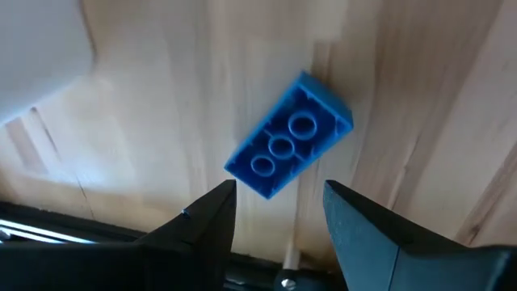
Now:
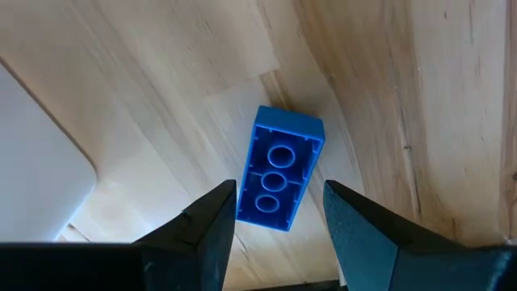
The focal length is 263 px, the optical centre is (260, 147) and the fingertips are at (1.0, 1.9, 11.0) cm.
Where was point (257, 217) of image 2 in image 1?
[246, 175]
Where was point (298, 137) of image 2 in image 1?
[328, 114]
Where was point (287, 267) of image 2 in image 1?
[240, 234]
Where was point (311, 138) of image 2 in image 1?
[340, 120]
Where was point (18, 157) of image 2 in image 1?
out of view
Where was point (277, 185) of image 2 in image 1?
[282, 152]
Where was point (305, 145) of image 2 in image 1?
[327, 125]
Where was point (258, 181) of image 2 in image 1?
[265, 140]
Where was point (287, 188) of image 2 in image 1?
[289, 159]
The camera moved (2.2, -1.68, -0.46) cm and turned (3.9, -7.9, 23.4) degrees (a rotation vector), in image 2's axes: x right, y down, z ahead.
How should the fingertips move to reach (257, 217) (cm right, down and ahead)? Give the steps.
In image 1: (246, 175)
Lens distortion: small
Corrected for the turn = (246, 175) rotated by (-3.9, 7.9, -23.4) degrees = (298, 189)
Shift in x = 298 - 257 = 41 px
Pixels from centre = 298 - 260 = 38 px
Depth = (focal length * move right - pixels from centre * move ahead) / shift = (263 * 2.2 - 38 * (-0.46)) / 41 = (578.6 - (-17.48)) / 41 = 596.08 / 41 = 14.5 cm
Right of the camera = (x - centre x) * depth / focal length = (257 - 260) * 14.5 / 263 = -0.2 cm
Down from the camera = (y - centre y) * depth / focal length = (217 - 147) * 14.5 / 263 = 3.9 cm
From the fingertips = (right, down, depth) - fingertips = (-0.2, 3.9, 14.5) - (1.0, 1.9, 11.0) = (-1.2, 2.0, 3.5) cm
Between the fingers? no
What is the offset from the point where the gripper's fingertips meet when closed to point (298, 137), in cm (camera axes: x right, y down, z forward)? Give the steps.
In image 1: (328, 114)
Lens distortion: small
Corrected for the turn = (328, 114) rotated by (-3.9, 7.9, -23.4) degrees = (350, 98)
Shift in x = 350 - 298 = 52 px
Pixels from centre = 350 - 260 = 90 px
Depth = (focal length * move right - pixels from centre * move ahead) / shift = (263 * 2.2 - 90 * (-0.46)) / 52 = (578.6 - (-41.4)) / 52 = 620 / 52 = 11.9 cm
Right of the camera = (x - centre x) * depth / focal length = (298 - 260) * 11.9 / 263 = 1.7 cm
Down from the camera = (y - centre y) * depth / focal length = (137 - 147) * 11.9 / 263 = -0.5 cm
From the fingertips = (right, down, depth) - fingertips = (1.7, -0.5, 11.9) - (1.0, 1.9, 11.0) = (0.7, -2.4, 0.9) cm
Between the fingers? no
